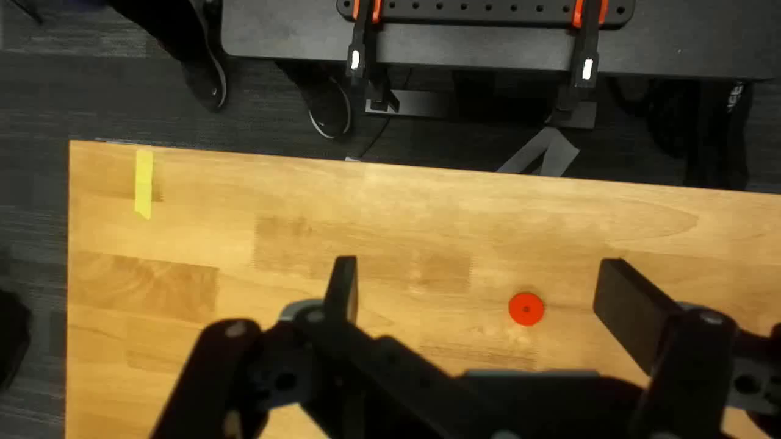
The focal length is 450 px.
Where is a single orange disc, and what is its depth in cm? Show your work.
Pixel: (526, 310)
Edges: (508, 309), (545, 309)
Size in the image = 545 − 508 = 37 px
Physical size ≈ 3.9 cm
Distance = focal length × physical size / size in the image = 450 × 3.9 / 37 = 47.4 cm
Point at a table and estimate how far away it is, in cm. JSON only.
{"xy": [396, 195], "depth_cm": 52.4}
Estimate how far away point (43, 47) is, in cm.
154.9
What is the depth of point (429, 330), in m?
0.53
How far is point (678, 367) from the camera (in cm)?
8.9
